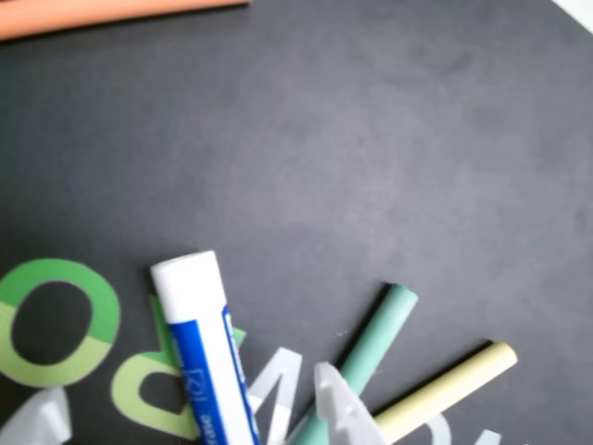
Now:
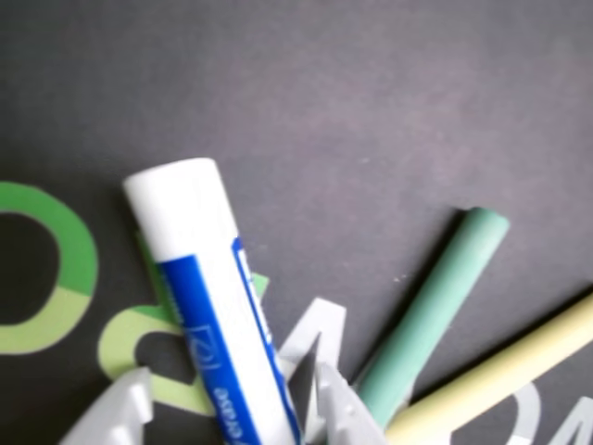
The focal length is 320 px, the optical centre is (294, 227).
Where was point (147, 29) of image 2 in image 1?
[171, 156]
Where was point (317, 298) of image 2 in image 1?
[280, 348]
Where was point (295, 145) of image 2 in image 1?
[269, 236]
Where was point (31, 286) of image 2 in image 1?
[67, 335]
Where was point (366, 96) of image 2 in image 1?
[320, 204]
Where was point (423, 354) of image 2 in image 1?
[356, 392]
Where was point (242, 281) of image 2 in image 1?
[226, 337]
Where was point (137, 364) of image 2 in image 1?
[140, 398]
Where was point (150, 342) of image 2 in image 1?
[152, 380]
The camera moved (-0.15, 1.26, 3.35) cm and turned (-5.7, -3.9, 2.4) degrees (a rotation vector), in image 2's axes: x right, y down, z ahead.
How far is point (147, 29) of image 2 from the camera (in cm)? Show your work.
Match in image 1: (171, 156)
Lens distortion: small
Without the rotation = (171, 156) rotated by (5.7, 3.9, -2.4) degrees = (189, 129)
Parallax in y = 129 - 29 = 100 px
Pixels from centre = 129 - 227 = -98 px
Depth = (focal length * move down - pixels from centre * move ahead) / parallax = (320 * 1.26 - (-98) * 3.35) / 100 = (403.2 - (-328.3)) / 100 = 731.5 / 100 = 7.3 cm
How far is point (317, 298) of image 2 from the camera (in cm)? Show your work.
Match in image 1: (280, 348)
Lens distortion: small
Without the rotation = (280, 348) rotated by (5.7, 3.9, -2.4) degrees = (306, 313)
Parallax in y = 313 - 298 = 15 px
Pixels from centre = 313 - 227 = 86 px
Depth = (focal length * move down - pixels from centre * move ahead) / parallax = (320 * 1.26 - 86 * 3.35) / 15 = (403.2 - 288.1) / 15 = 115.1 / 15 = 7.7 cm
